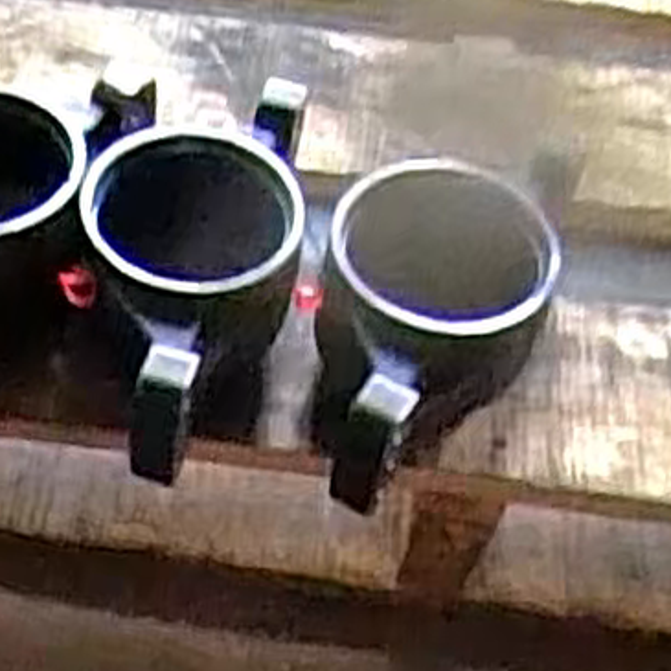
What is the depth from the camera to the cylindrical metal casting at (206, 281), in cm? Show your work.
Opposite edges: (178, 128), (170, 485)
Real size parallel to the image plane ~ 19.5 cm
Size in pixels = sqrt((178 - 170)**2 + (485 - 128)**2) = 357 px
Focal length ~ 1370 px
Distance from the camera = focal length * real size / size in pixels = 1370 * 19.5 / 357 = 74.8 cm
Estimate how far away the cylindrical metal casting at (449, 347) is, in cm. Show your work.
Opposite edges: (452, 159), (362, 514)
Real size parallel to the image plane ~ 19.5 cm
Size in pixels = sqrt((452 - 362)**2 + (514 - 159)**2) = 366 px
Distance from the camera = focal length * real size / size in pixels = 1370 * 19.5 / 366 = 73.0 cm
